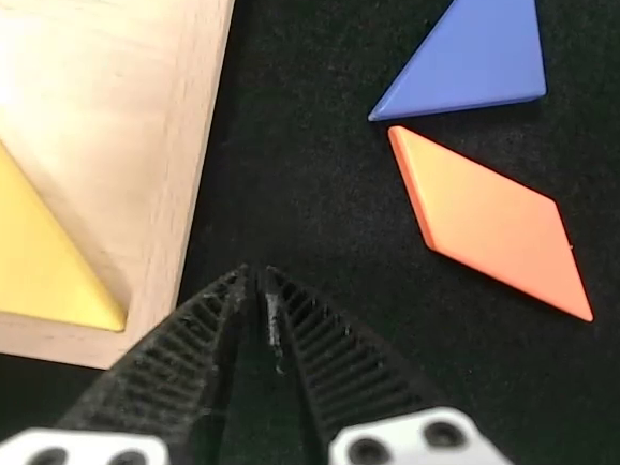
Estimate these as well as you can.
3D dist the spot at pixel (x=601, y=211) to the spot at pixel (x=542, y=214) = 23 mm.
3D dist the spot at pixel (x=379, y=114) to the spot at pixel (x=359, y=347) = 64 mm.
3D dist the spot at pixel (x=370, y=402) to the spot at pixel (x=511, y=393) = 77 mm.
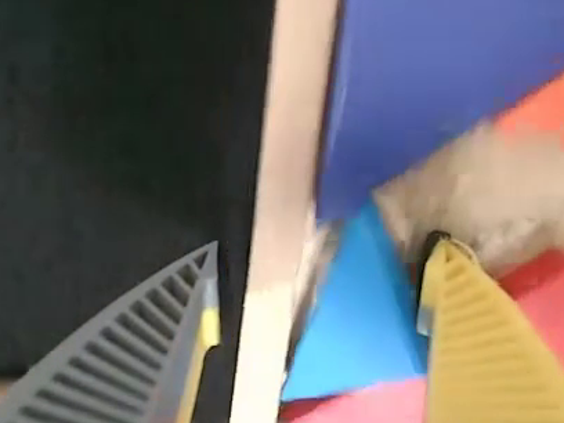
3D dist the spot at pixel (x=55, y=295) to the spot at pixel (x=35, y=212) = 20 mm.
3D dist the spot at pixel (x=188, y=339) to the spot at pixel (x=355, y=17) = 62 mm.
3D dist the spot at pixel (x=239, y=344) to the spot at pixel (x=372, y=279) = 35 mm.
